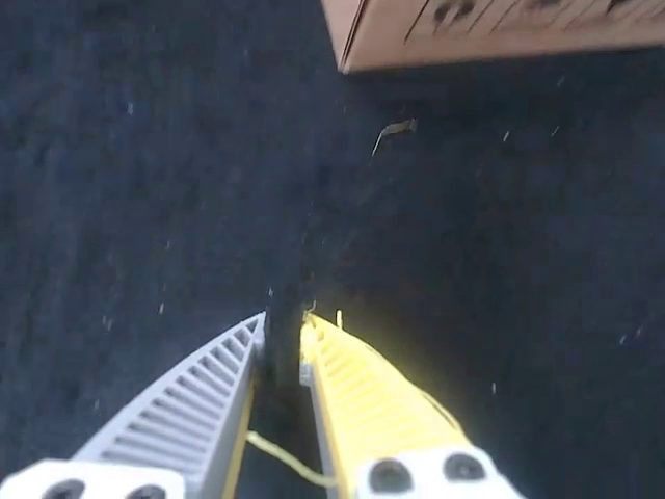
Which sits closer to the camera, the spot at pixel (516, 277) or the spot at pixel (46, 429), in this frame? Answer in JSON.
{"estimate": "spot at pixel (46, 429)"}
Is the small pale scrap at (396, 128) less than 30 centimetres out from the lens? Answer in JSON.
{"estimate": true}
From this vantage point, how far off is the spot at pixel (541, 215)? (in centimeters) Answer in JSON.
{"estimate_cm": 17.2}
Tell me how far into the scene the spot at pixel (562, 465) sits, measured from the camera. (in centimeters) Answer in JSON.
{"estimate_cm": 15.4}
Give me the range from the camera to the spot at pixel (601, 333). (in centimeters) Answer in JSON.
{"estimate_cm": 16.5}
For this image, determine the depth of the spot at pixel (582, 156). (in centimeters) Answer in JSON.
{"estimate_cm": 18.0}
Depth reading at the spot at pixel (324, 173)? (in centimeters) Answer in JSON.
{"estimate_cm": 16.4}
